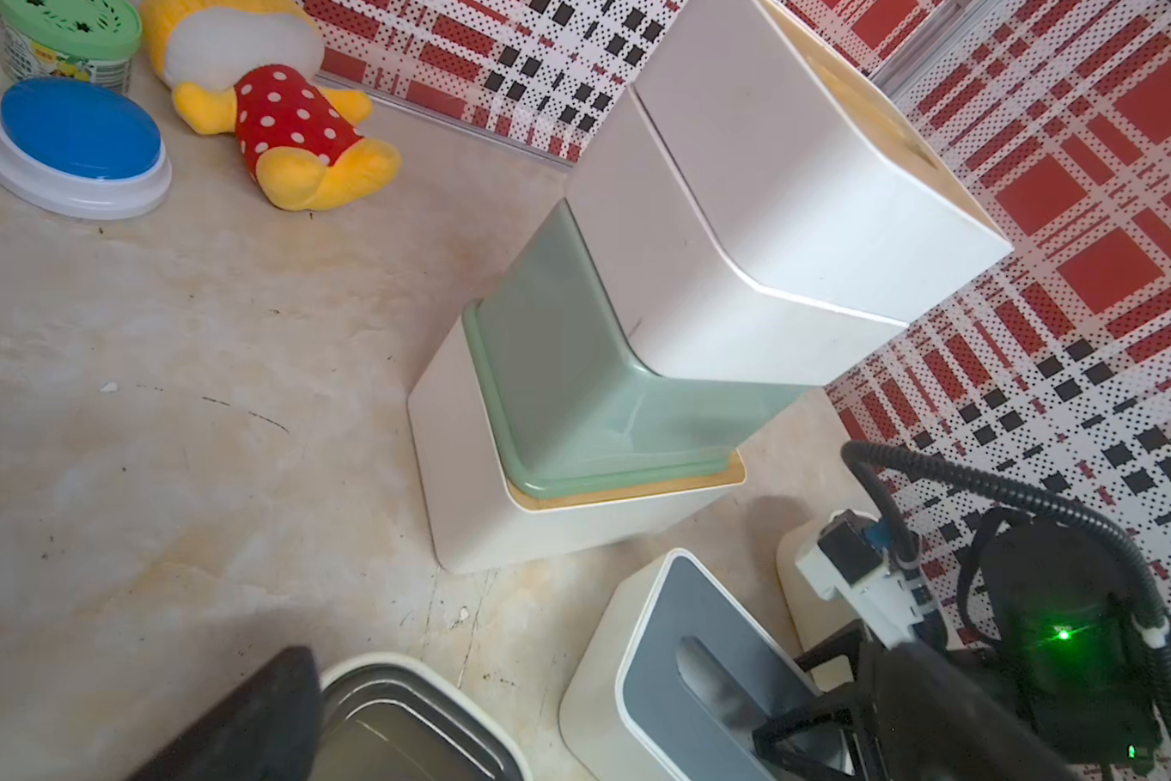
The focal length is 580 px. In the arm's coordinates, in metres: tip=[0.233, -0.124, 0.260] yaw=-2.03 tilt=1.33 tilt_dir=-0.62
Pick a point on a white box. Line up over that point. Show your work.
White box: pixel (839, 210)
Where the gripper would land: below the picture
Error right in the picture ~ 0.074 m
Error up in the picture ~ 0.146 m
Picture right, in the arm's axes = (cos(yaw), sin(yaw)) = (cos(-2.03), sin(-2.03)) = (-0.443, -0.896)
Picture up, in the arm's axes = (-sin(yaw), cos(yaw)) = (0.896, -0.443)
Move = error right * picture right + error up * picture up = 0.074 * (-0.443, -0.896) + 0.146 * (0.896, -0.443) = (0.098, -0.131) m
Goal = tip + move = (0.233, -0.124) + (0.098, -0.131) = (0.331, -0.255) m
Length of the move = sqrt(0.098**2 + (-0.131)**2) = 0.164 m
Lined up before the move (within 0.02 m)? 0.164 >= 0.02, so no
